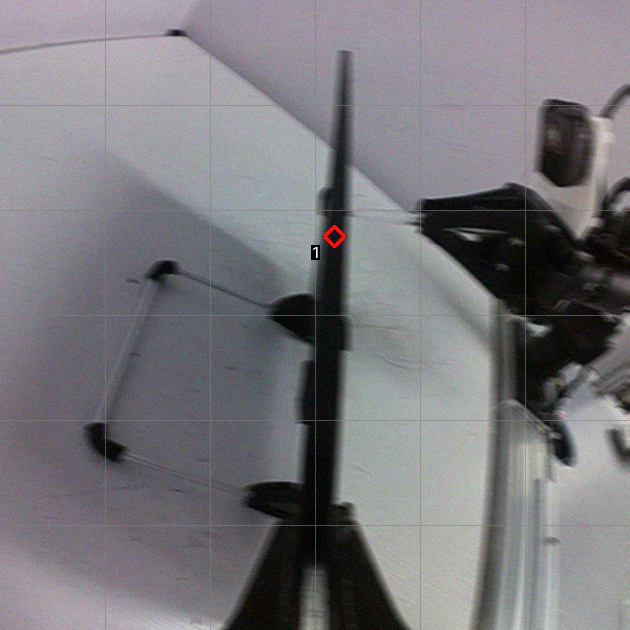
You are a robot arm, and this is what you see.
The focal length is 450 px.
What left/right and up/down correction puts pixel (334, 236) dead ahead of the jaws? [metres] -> Right: 0.003m; up: 0.056m.
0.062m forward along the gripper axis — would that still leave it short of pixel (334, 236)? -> No.
